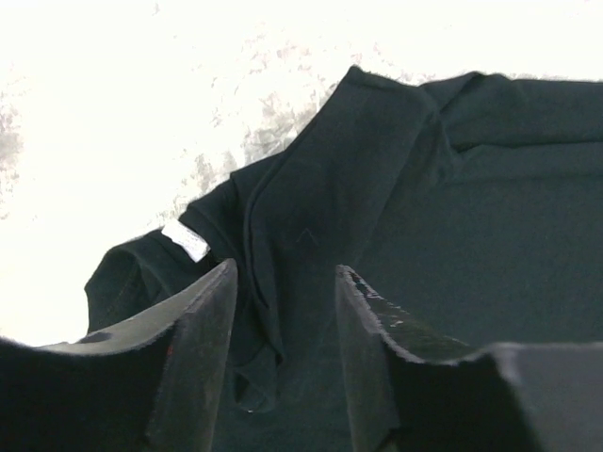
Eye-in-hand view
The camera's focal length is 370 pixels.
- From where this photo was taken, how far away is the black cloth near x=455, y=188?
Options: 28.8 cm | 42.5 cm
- 28.8 cm
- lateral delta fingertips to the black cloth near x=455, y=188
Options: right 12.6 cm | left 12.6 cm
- right 12.6 cm
